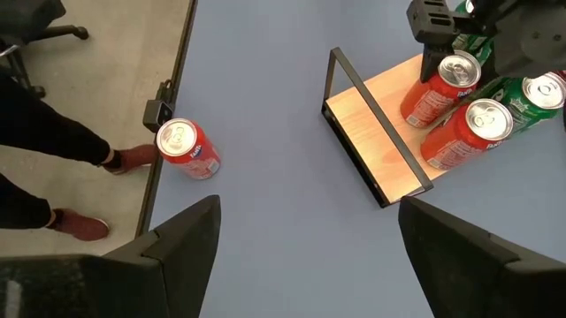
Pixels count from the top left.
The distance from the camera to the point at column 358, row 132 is 46.5 cm.
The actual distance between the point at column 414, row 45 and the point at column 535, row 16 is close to 32.0 cm.
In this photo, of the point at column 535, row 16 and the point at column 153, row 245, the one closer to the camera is the point at column 153, row 245.
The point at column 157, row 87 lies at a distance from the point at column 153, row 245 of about 163.4 cm.
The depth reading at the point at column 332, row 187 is 48.4 cm.
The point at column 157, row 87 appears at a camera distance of 150.8 cm.
